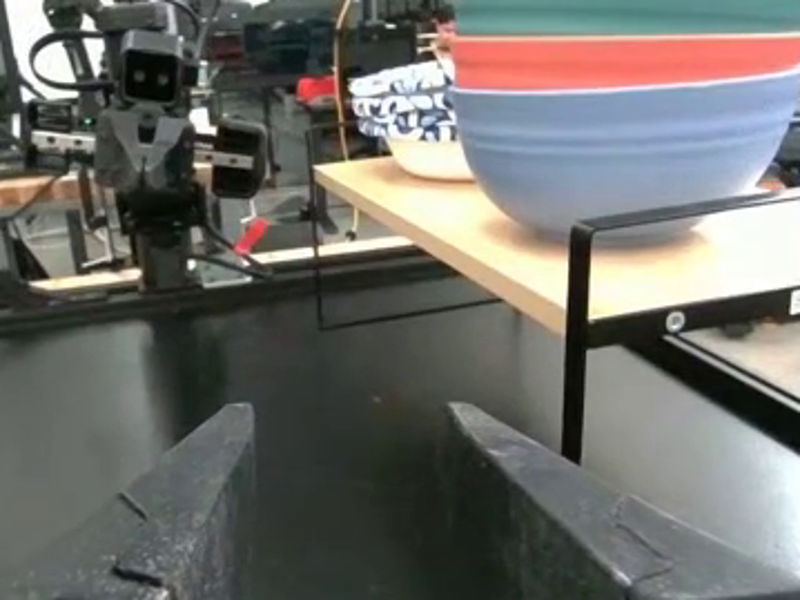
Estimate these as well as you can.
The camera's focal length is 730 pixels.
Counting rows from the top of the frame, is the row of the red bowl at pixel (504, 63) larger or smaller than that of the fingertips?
The row number is smaller for the red bowl at pixel (504, 63).

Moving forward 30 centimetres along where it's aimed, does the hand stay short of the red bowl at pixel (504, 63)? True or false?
false

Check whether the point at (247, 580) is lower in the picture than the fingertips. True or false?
True.

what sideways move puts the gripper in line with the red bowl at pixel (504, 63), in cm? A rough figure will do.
Close to 7 centimetres to the right.

